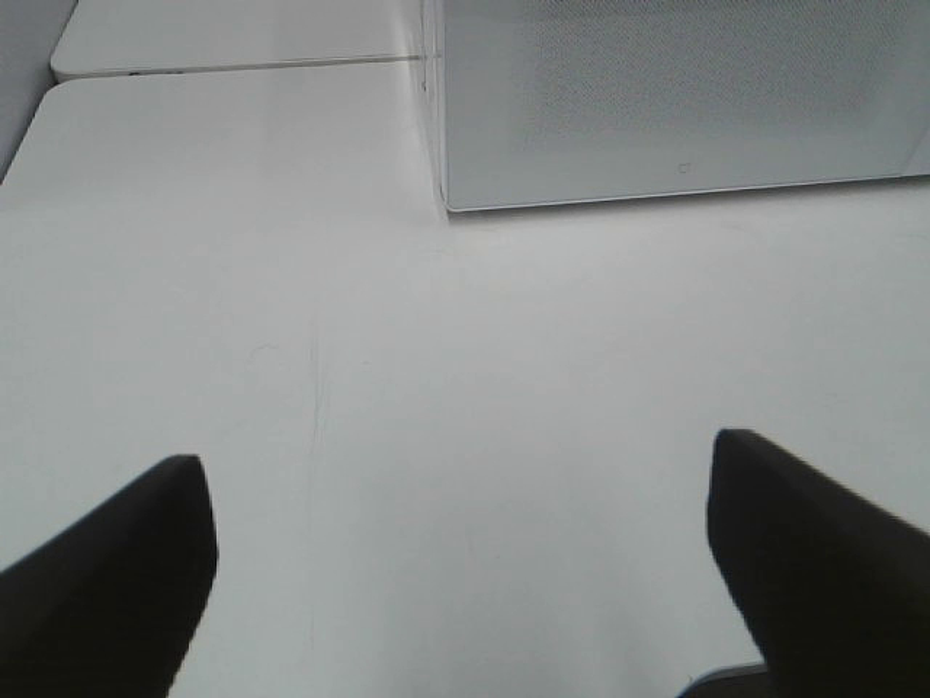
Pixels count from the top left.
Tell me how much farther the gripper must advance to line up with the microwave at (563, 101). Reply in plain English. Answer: Approximately 15.3 in.
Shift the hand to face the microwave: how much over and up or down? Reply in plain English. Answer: Move the gripper 2.8 in to the right and 1.5 in up.
